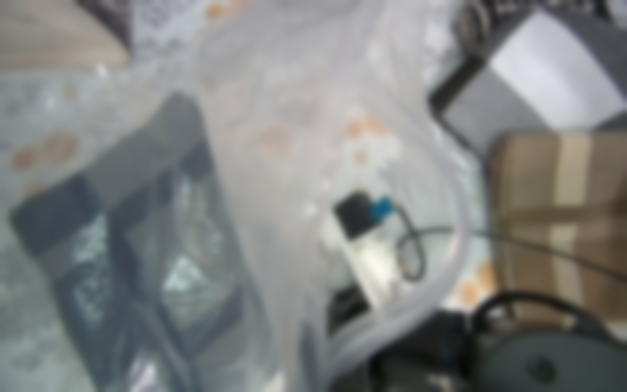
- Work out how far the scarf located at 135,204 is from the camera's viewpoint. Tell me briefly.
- Roughly 25.4 cm.
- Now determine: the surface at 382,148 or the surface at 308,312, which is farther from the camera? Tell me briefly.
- The surface at 382,148, by depth.
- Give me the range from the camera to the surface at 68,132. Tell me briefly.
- About 27.3 cm from the camera.
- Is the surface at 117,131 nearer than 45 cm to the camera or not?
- yes
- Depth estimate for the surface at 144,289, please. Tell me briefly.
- Maybe 23.4 cm.
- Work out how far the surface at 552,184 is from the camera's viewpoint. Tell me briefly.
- 26.8 cm from the camera.
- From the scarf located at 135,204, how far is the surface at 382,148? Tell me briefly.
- Approximately 31.2 cm.
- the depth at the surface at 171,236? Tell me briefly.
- Depth: 24.6 cm.
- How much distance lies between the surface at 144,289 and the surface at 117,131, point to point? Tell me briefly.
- Roughly 18.8 cm.
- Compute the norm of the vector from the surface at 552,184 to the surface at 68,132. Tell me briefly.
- That's roughly 59.9 cm.
